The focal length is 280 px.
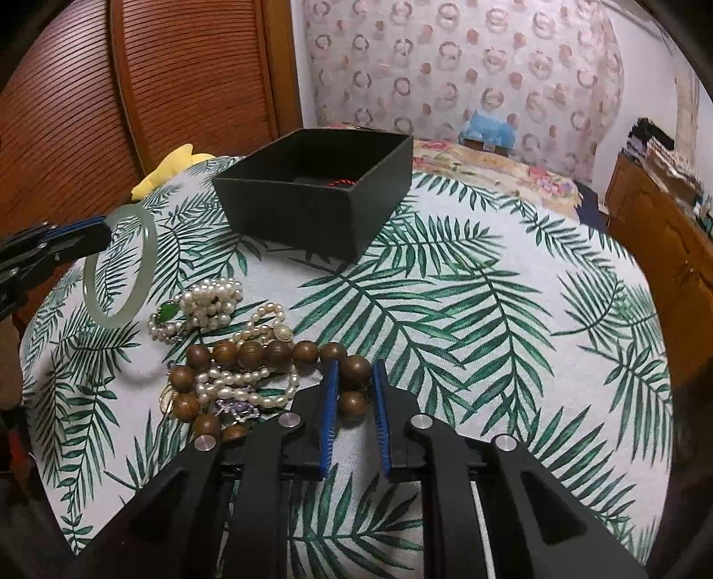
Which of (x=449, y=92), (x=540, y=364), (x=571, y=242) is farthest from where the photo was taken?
(x=449, y=92)

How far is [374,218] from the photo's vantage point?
18.7 cm

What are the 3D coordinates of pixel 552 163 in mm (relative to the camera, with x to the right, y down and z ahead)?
(1363, -951, 1352)

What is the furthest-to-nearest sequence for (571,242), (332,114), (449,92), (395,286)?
(332,114), (449,92), (571,242), (395,286)

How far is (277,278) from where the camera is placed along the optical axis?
0.604 feet

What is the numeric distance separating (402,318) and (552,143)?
6.626ft

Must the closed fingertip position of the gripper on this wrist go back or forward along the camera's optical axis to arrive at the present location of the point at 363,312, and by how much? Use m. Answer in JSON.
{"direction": "forward", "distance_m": 0.031}

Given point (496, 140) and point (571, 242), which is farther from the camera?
point (496, 140)

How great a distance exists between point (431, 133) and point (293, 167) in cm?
189.1

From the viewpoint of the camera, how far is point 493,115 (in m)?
1.375

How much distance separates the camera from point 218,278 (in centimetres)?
18.9

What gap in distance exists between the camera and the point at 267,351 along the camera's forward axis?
0.421 ft

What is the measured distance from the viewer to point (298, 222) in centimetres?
18.0

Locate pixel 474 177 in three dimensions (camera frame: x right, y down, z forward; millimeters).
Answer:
(462, -478, 916)

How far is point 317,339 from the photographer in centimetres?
15.1

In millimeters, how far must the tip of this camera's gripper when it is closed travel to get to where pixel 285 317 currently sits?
60

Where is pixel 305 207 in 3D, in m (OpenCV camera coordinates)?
(-0.032, -0.059, 0.166)

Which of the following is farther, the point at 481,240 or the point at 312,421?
the point at 481,240

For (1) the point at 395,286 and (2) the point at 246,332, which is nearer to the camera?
(2) the point at 246,332

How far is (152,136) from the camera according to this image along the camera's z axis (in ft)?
2.053

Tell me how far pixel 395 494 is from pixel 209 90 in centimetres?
126.9

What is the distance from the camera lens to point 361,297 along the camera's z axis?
16.8cm

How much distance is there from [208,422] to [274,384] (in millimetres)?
41

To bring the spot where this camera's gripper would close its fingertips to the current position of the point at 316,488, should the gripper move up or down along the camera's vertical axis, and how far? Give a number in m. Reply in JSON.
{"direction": "down", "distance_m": 0.046}

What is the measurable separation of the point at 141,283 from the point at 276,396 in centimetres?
8.9

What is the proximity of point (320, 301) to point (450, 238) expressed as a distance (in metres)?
0.112

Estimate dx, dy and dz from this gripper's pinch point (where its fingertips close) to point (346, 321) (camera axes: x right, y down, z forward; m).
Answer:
(-0.006, -0.025, 0.028)
